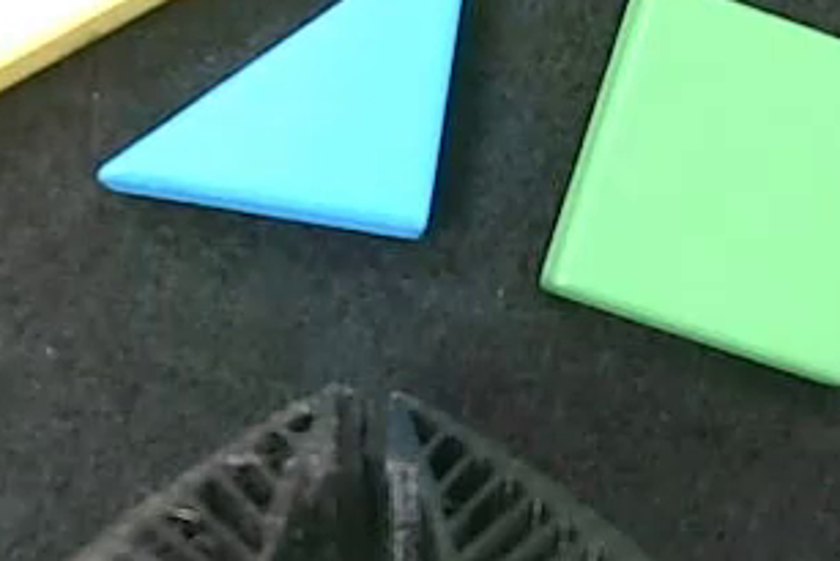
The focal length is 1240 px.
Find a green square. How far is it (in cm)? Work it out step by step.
Position in the image: (751, 179)
Edge pixels: (695, 340), (800, 26)
Span in pixels = sqrt((800 - 695)^2 + (340 - 26)^2) = 331 px
Physical span: about 3.5 cm
Distance from the camera = focal length * physical span / span in pixels = 1240 * 3.5 / 331 = 13.1 cm
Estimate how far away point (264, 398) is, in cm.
13.2
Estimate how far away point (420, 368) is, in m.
0.134
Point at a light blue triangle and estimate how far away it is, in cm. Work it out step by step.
Position in the image: (329, 113)
Edge pixels: (279, 41), (413, 235)
Span in pixels = sqrt((413 - 279)^2 + (235 - 41)^2) = 236 px
Physical span: about 2.5 cm
Distance from the camera = focal length * physical span / span in pixels = 1240 * 2.5 / 236 = 13.1 cm
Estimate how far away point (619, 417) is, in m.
0.135
